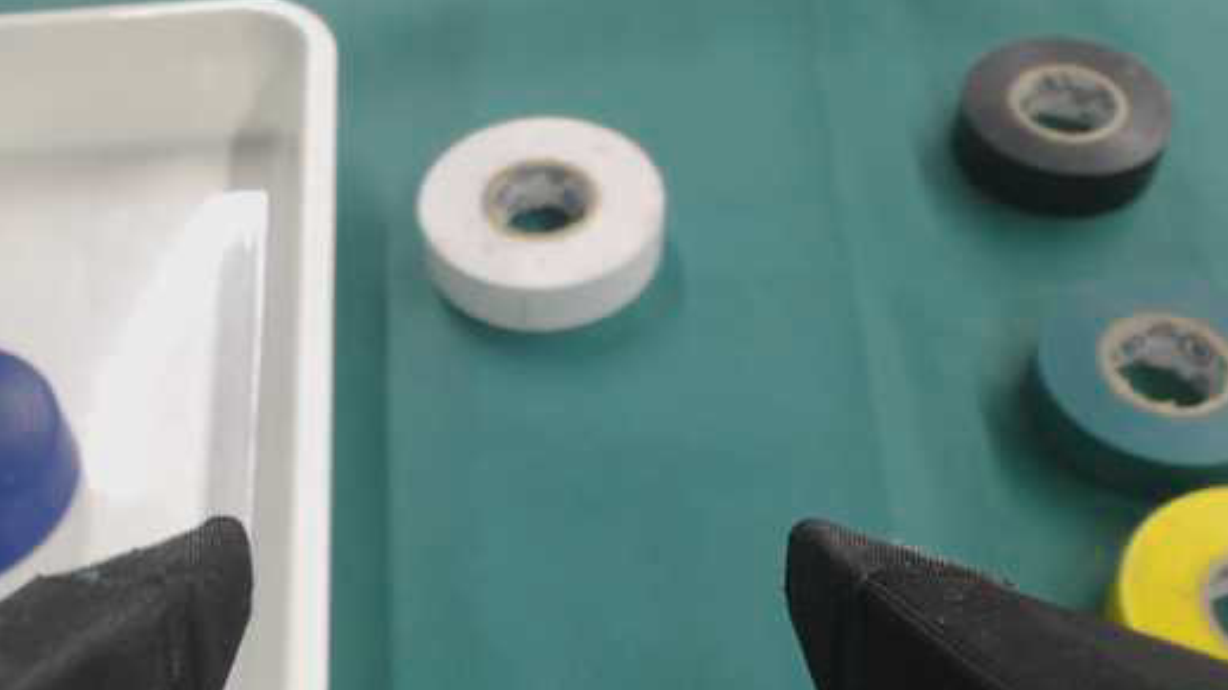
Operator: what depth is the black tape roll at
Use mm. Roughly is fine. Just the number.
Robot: 477
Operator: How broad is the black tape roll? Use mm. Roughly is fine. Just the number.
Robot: 65
